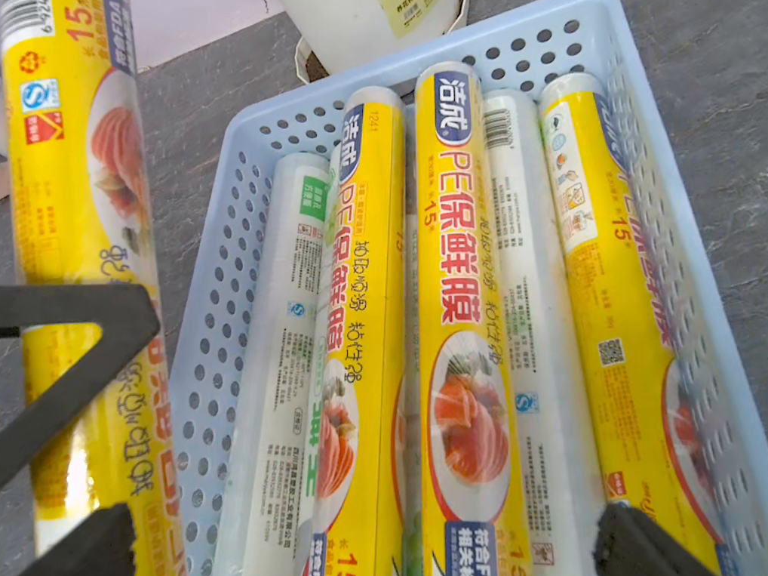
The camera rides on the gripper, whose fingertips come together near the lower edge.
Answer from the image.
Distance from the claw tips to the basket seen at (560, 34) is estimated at eleven inches.
